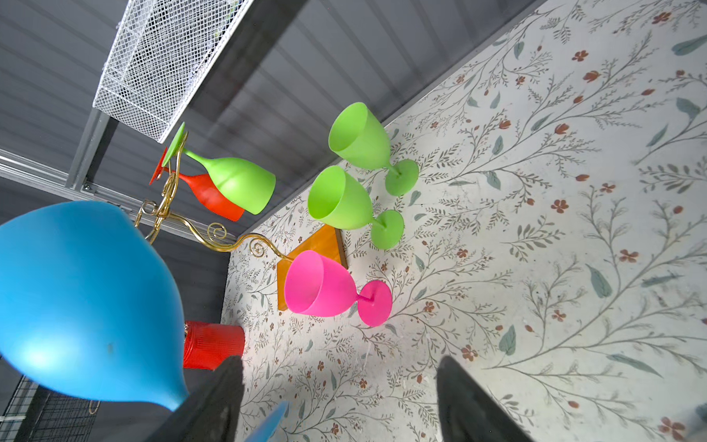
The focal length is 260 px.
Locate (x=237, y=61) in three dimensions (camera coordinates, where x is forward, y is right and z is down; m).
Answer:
(0.502, -0.230, -0.293)

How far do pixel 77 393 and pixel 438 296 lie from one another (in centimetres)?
38.5

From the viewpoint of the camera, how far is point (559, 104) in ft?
1.261

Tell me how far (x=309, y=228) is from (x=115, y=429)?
63.2cm

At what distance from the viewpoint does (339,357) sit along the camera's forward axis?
0.481m

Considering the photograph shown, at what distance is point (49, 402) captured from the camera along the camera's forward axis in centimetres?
51.6

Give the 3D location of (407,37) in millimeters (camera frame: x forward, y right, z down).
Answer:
(509, 102, -330)

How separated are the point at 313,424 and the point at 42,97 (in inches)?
32.04

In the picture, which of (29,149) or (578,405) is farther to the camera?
(29,149)

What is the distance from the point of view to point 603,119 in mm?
344

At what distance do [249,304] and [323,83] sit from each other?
0.587 metres

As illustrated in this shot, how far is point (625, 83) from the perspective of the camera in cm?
34.2

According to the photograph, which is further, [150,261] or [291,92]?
[291,92]

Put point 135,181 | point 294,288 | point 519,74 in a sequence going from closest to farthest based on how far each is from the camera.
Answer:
1. point 294,288
2. point 519,74
3. point 135,181

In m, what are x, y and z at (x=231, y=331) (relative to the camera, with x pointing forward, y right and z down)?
(0.684, -0.328, 0.276)

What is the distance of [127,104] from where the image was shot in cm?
40.8

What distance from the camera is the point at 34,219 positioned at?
5.15 inches

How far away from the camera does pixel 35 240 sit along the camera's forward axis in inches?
4.98

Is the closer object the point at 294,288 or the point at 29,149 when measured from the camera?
the point at 294,288

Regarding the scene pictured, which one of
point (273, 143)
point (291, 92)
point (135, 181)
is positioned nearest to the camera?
point (291, 92)

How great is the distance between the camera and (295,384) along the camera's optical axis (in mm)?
525

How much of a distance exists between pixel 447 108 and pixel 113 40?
617mm

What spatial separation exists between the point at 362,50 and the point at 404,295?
44.1 centimetres
